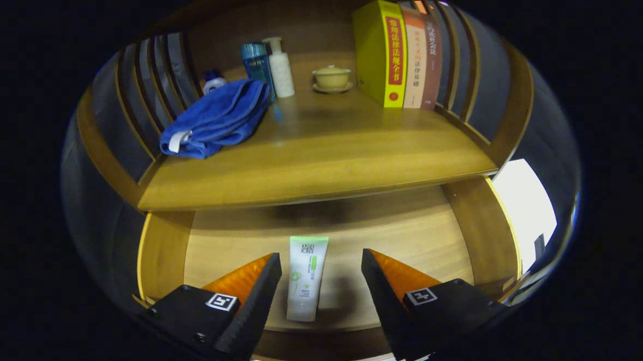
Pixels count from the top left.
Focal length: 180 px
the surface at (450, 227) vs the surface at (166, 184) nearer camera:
the surface at (166, 184)
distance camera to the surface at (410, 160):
178 millimeters
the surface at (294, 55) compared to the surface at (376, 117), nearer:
the surface at (376, 117)
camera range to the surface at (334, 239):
248 millimeters
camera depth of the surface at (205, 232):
265 millimeters
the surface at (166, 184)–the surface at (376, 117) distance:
346 millimeters
